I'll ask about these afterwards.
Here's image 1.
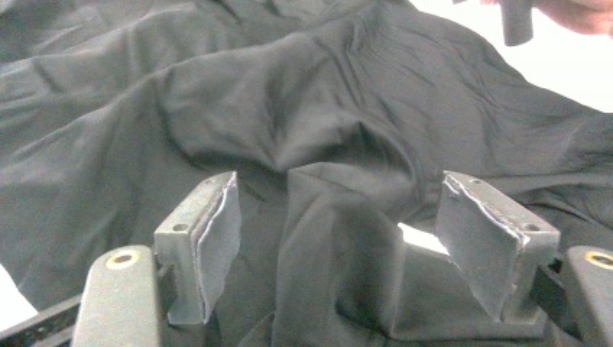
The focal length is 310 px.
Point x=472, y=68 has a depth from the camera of 0.286 meters.
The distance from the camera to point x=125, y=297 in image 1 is 0.054 meters.
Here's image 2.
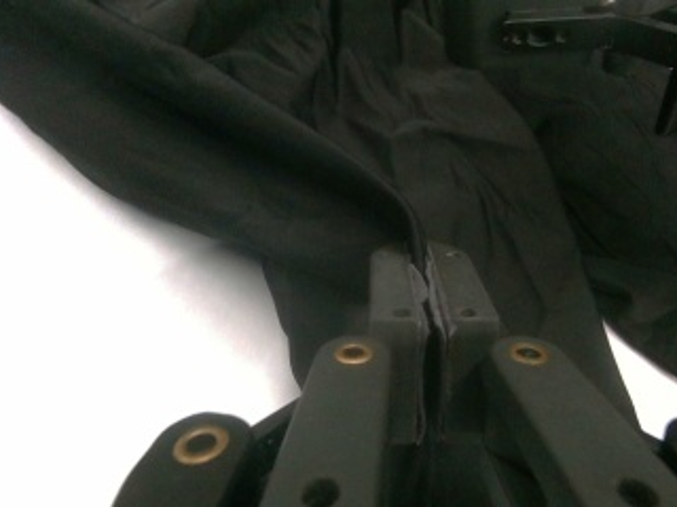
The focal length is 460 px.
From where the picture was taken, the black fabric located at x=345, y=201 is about 0.132 meters away.
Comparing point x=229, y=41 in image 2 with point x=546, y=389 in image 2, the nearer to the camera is point x=546, y=389 in image 2.
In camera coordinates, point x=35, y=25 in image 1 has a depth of 0.215 meters.
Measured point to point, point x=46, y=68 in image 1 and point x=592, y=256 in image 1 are 0.268 meters apart.
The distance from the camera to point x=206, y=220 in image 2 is 0.128 meters.
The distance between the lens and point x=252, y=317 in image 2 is 0.136 meters.
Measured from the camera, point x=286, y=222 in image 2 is 0.135 meters away.
